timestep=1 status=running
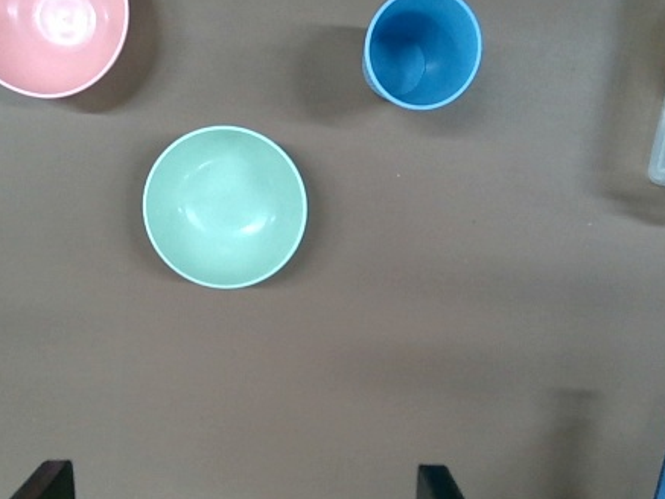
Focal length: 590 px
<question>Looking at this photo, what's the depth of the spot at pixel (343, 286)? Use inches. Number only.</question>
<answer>22.1</answer>
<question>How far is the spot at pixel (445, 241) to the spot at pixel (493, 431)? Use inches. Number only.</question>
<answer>8.2</answer>
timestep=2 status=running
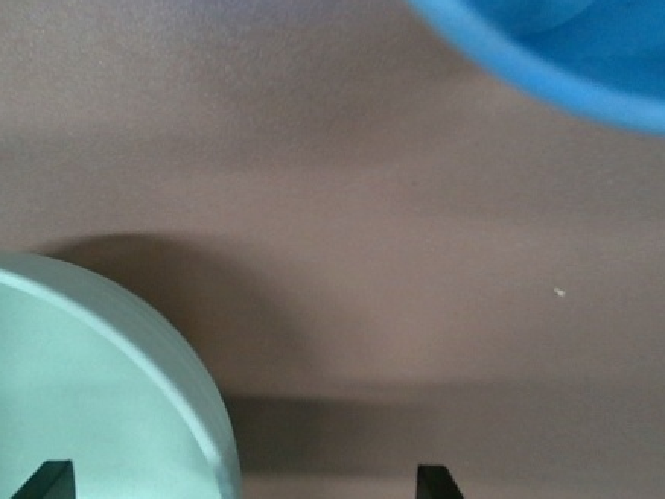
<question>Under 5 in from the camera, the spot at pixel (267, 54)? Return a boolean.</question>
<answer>False</answer>
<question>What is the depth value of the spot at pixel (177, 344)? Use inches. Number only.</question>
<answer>5.6</answer>
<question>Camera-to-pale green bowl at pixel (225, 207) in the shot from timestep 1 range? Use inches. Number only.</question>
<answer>20.9</answer>
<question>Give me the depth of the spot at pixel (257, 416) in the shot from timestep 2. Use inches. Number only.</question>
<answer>7.4</answer>
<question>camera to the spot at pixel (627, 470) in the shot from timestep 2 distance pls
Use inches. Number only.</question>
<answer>7.3</answer>
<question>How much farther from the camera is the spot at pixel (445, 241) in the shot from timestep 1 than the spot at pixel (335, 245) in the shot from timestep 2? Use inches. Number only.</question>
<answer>15.4</answer>
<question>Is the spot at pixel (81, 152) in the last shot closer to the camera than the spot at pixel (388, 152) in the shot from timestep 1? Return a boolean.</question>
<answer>True</answer>
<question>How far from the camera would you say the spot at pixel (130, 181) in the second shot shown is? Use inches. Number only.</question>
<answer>6.7</answer>
